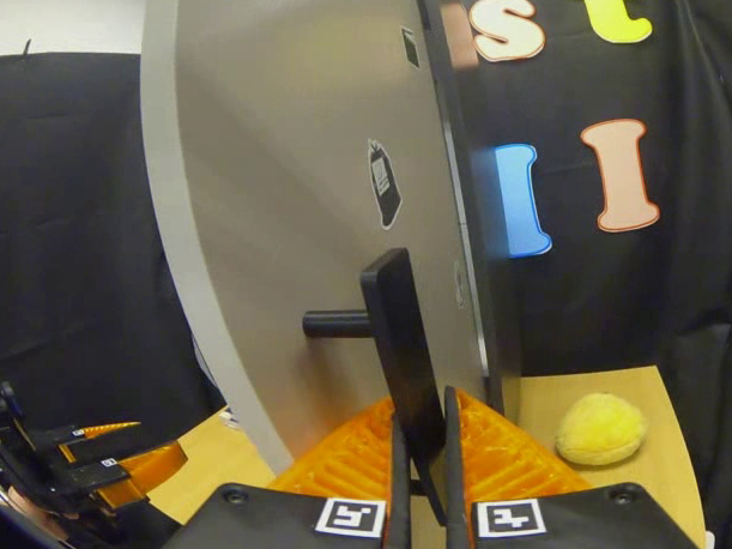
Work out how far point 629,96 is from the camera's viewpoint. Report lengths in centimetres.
60.9 cm
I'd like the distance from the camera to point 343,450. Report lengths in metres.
0.103 m
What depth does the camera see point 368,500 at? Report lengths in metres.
0.079 m
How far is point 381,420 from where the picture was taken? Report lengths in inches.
4.7 in
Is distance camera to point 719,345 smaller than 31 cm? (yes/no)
No
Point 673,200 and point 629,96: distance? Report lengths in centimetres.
29.3 cm
